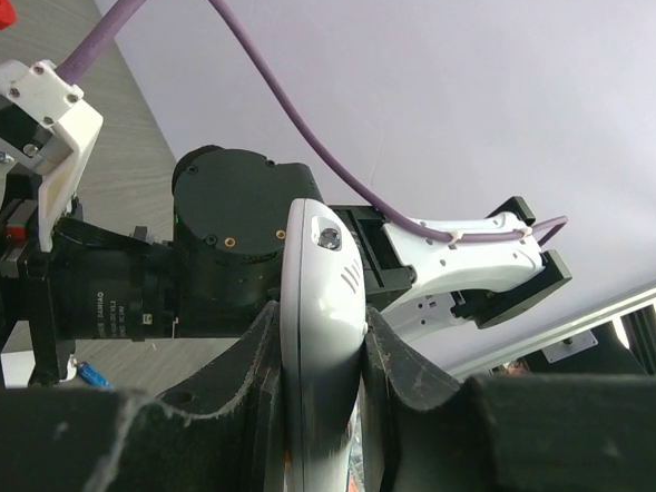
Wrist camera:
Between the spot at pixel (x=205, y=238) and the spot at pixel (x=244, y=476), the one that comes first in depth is the spot at pixel (x=244, y=476).
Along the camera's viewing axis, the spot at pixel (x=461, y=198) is 84 centimetres out.
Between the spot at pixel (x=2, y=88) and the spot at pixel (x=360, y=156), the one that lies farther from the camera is the spot at pixel (x=360, y=156).
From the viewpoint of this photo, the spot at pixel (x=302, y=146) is 82 centimetres away.
